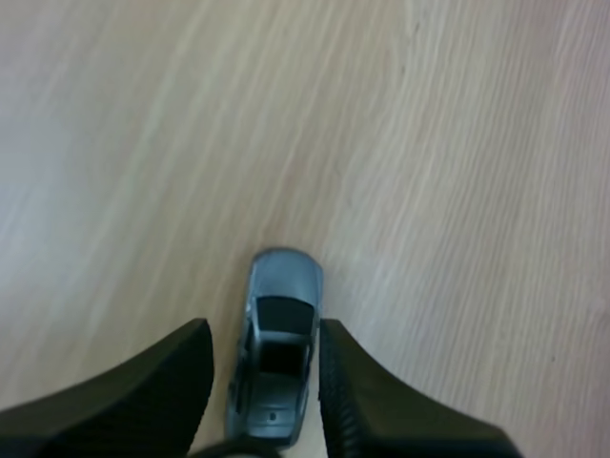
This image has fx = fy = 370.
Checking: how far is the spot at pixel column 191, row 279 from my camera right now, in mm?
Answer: 134 millimeters
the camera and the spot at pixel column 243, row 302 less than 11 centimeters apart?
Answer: No
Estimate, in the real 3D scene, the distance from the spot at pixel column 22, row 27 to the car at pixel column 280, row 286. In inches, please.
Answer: 5.1 inches
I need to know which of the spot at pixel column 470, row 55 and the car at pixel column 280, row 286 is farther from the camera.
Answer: The spot at pixel column 470, row 55
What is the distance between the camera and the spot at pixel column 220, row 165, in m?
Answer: 0.140 meters
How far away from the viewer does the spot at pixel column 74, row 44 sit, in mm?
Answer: 133 millimeters
